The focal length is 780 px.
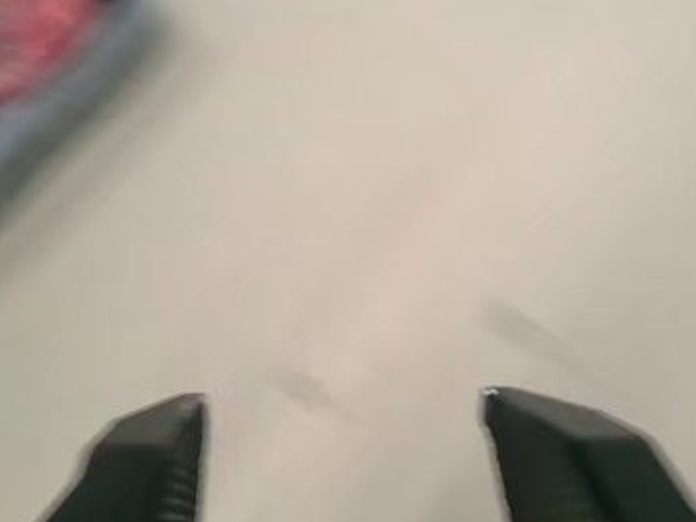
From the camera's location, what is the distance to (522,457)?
9.0 centimetres

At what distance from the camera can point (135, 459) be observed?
7.2 centimetres

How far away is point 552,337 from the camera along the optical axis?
194mm

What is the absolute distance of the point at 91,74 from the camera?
0.236 m

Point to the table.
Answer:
(426, 105)

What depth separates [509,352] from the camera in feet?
0.629

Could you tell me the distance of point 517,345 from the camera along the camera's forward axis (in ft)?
0.633
